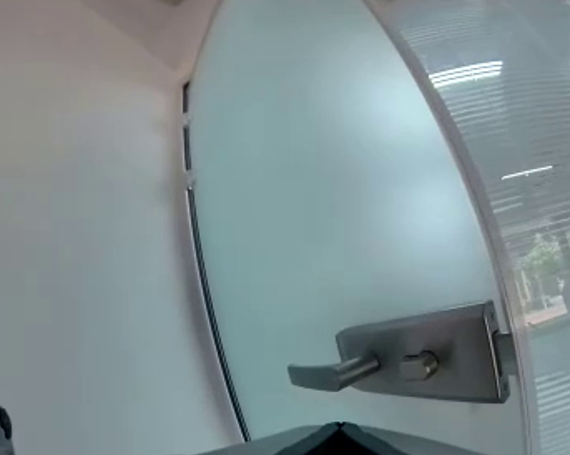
**Now determine: the spot at (471, 253) or the spot at (339, 188), which is farther from the camera?**
the spot at (339, 188)

**What distance is the spot at (175, 236) from the camera at?**
0.991 m

**How much distance separates the camera from the spot at (354, 259)?**
0.674 m

**The spot at (245, 391): how much farther than the spot at (429, 379)?**
0.584 m

**Please report the distance between the lens and the spot at (446, 391).**
0.143 m

**Could you work out the distance between the spot at (339, 188) and the spot at (446, 391)?**
0.654 m

